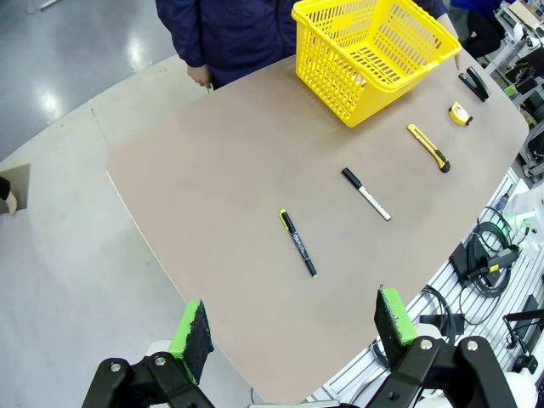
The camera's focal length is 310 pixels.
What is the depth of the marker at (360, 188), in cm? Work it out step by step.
Actual span ≈ 13.5 cm
Endpoints: (344, 169), (388, 219)
Apparent span = √((388 - 344)² + (219 - 169)²) = 67 px
Distance from the camera = focal length × actual span / apparent span = 310 × 13.5 / 67 = 62.5 cm
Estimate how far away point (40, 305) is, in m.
1.168
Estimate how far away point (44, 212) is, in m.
1.319
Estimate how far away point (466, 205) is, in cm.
63.4
